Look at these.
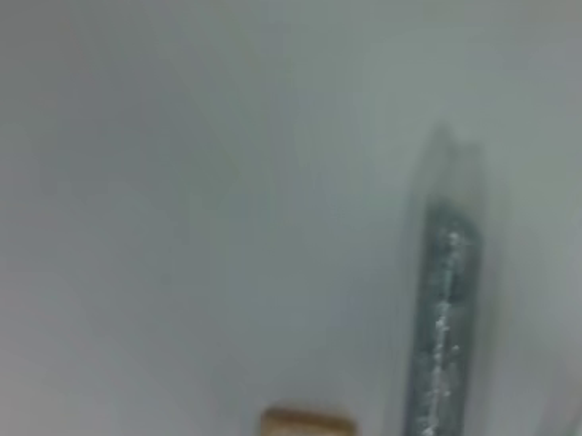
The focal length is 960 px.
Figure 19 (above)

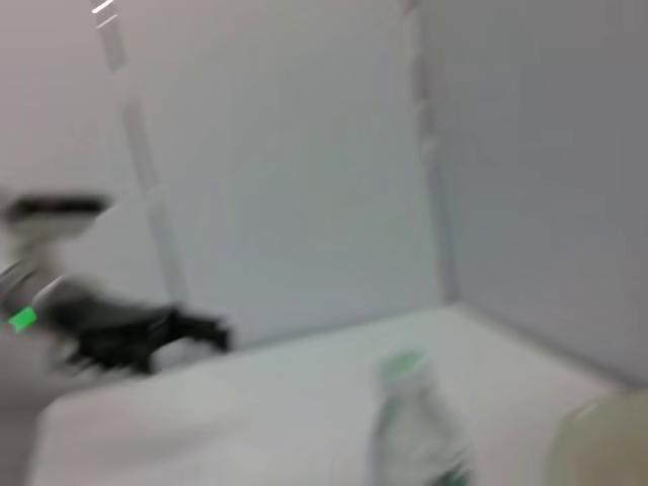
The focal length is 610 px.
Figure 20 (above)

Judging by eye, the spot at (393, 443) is 36.3 cm from the camera.
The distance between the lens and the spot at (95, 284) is 81.6 cm.
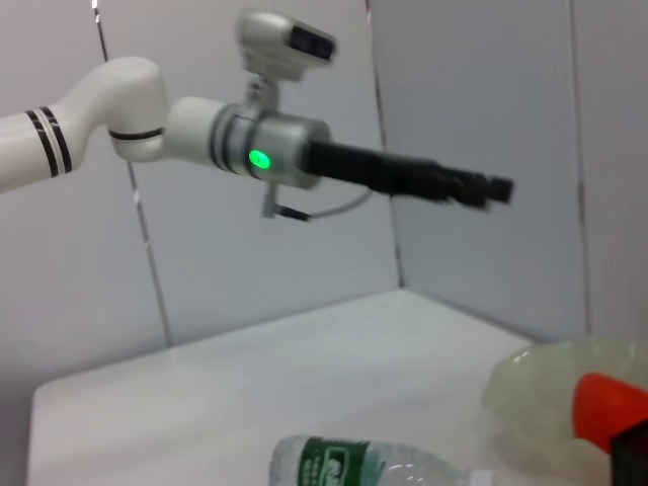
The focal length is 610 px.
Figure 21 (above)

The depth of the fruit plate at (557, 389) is 62.2 cm.
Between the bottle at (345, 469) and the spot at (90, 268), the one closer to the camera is the bottle at (345, 469).
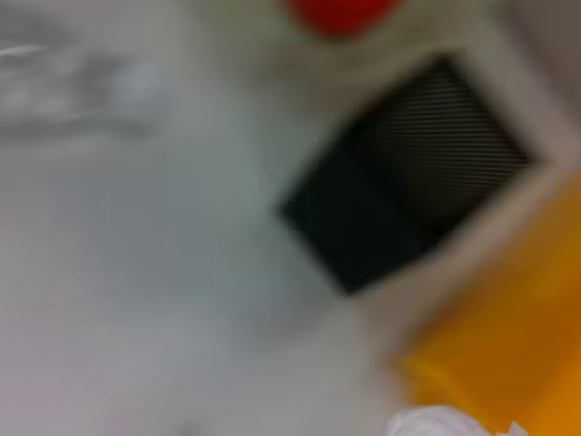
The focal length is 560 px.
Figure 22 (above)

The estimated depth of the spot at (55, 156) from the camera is 30.7 cm.
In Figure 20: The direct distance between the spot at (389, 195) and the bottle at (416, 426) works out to 57.8 cm.
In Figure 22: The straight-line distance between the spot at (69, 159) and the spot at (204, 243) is 8.6 cm.
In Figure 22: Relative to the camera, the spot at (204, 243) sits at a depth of 31.3 cm.
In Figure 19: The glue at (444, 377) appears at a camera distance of 23.1 cm.
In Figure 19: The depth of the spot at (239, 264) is 24.1 cm.
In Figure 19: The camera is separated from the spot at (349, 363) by 23.6 cm.
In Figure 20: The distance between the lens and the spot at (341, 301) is 92.0 cm.
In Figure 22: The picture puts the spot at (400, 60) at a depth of 37.5 cm.
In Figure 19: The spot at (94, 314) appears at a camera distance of 24.5 cm.
